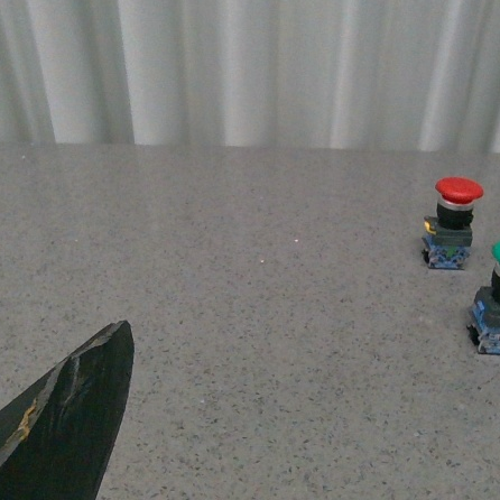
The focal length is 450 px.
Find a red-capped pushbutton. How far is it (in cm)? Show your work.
Pixel: (460, 191)
Edge pixels: (438, 191), (482, 191)
Span in the image = 482 − 438 = 44 px
Real span ≈ 3.5 cm
Distance = focal length × real span ÷ span in the image = 450 × 3.5 ÷ 44 = 35.8 cm
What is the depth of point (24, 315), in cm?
33.8
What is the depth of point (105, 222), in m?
0.47
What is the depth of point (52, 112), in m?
0.68
